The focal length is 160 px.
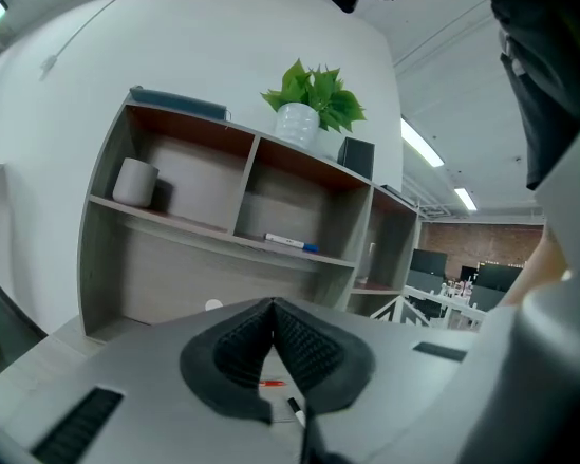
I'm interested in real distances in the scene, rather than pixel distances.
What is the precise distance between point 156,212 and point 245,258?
0.777ft

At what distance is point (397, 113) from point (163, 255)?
1159 millimetres

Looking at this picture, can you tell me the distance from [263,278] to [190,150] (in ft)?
1.339

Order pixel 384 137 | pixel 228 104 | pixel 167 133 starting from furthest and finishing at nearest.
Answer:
pixel 384 137
pixel 228 104
pixel 167 133

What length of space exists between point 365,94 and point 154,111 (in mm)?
791

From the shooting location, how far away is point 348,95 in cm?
30.7

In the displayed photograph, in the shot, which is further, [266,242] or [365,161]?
[365,161]

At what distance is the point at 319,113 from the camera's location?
12.74 inches

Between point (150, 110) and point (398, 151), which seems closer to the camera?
point (150, 110)

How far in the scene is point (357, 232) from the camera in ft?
1.317

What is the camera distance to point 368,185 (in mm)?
386

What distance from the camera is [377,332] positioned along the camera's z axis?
0.217ft

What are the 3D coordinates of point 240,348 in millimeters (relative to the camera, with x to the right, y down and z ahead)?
(-24, 62, 71)

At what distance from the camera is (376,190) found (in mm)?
403

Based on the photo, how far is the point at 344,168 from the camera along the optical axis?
0.350 m

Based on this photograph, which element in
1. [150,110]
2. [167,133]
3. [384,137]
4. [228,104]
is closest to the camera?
[150,110]

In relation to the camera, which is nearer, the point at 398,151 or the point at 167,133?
the point at 167,133

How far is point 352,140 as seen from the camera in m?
0.391

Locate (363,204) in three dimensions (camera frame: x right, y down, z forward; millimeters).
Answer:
(194, -70, 398)

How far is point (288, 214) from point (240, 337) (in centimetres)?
39.6

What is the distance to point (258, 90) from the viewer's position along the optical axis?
386 mm

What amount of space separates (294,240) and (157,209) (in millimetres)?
370

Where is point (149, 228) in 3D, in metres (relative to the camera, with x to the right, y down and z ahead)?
(-0.344, -0.003, 0.307)
